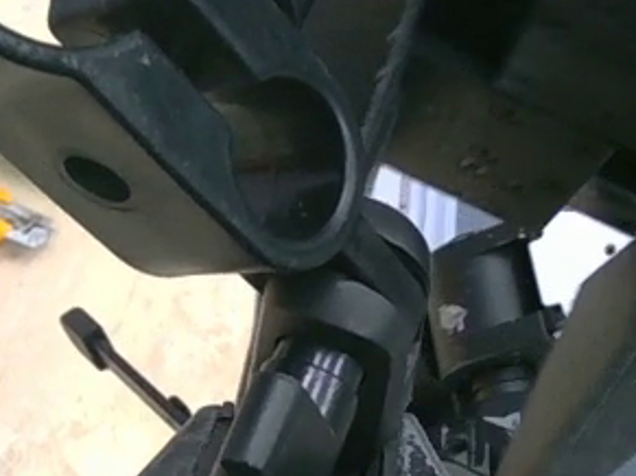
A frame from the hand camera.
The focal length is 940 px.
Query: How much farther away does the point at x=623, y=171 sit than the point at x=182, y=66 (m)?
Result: 0.072 metres
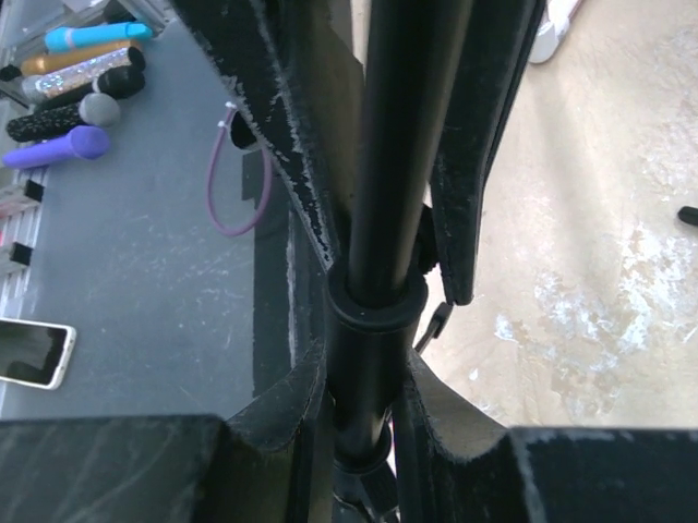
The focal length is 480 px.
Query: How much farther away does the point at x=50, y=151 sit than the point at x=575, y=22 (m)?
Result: 0.259 metres
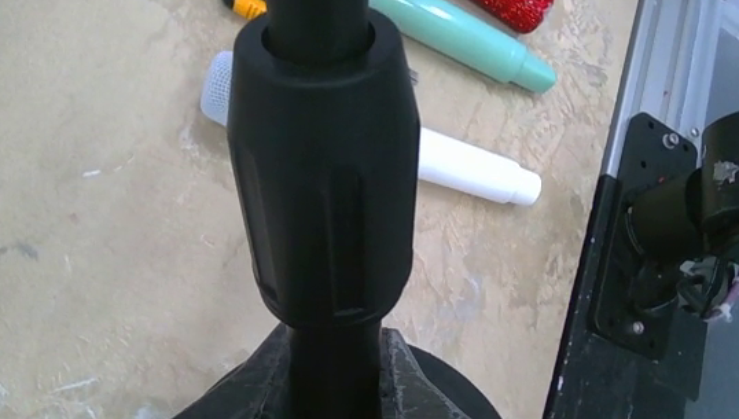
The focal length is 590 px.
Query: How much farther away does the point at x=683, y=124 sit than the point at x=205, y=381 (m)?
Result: 0.208 metres
